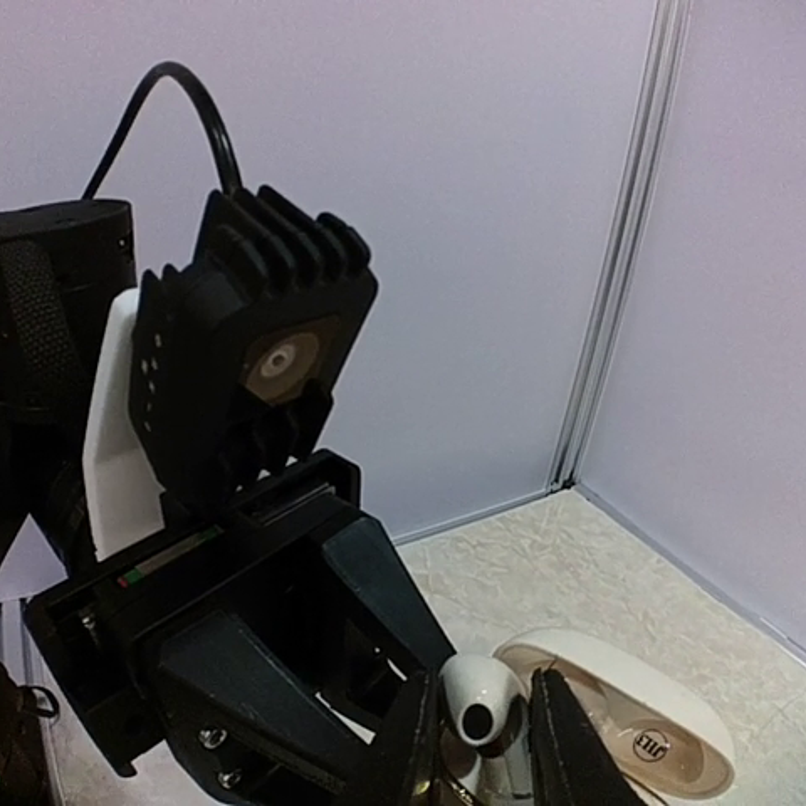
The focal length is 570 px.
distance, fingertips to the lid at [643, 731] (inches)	1.3
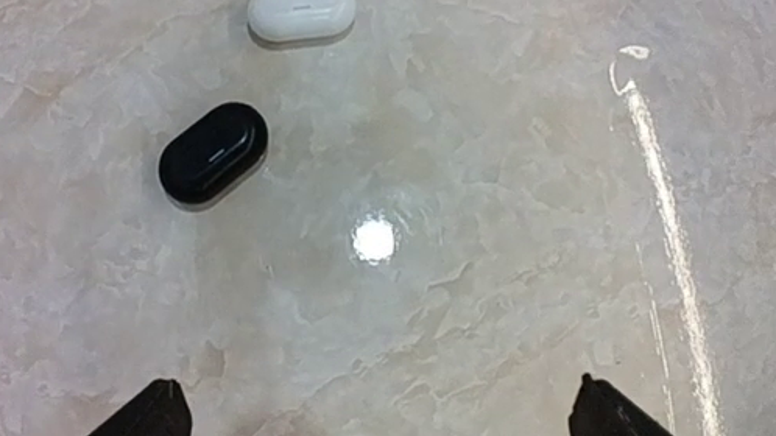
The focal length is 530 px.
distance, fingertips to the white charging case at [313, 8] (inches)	10.2
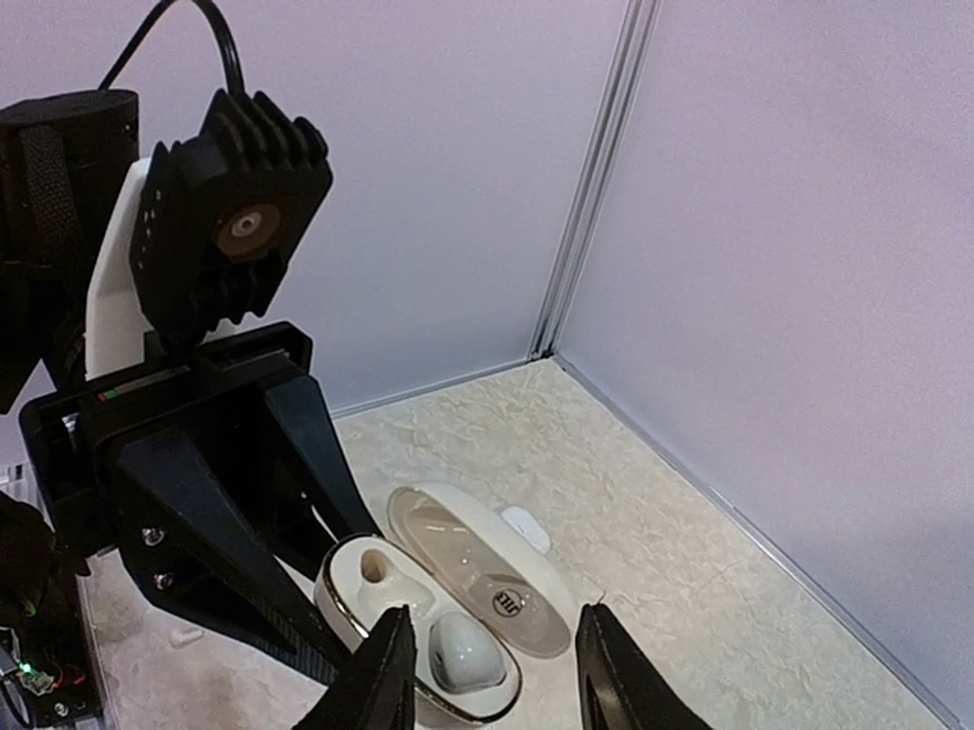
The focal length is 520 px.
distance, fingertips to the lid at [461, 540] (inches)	0.9
